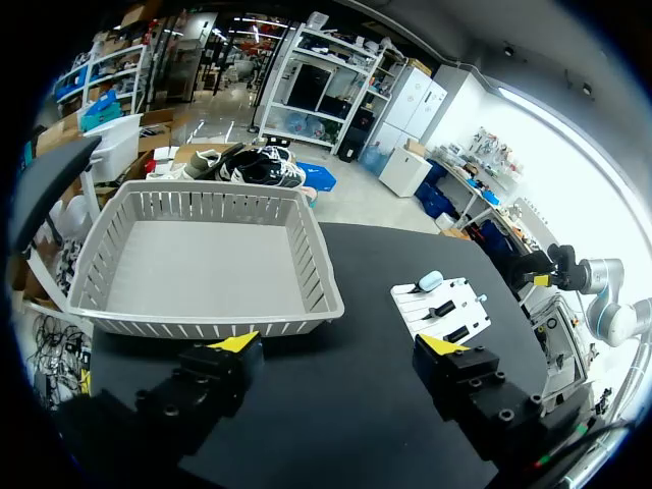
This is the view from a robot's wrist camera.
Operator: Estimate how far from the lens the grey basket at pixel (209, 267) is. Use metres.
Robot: I'd say 0.28 metres.
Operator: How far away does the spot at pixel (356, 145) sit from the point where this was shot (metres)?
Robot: It's roughly 3.02 metres from the lens.
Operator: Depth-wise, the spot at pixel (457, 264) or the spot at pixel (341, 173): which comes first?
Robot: The spot at pixel (457, 264) is closer to the camera.
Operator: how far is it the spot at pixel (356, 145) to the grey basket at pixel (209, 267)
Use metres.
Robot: roughly 3.28 metres
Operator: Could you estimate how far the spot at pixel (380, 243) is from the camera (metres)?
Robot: About 0.49 metres.
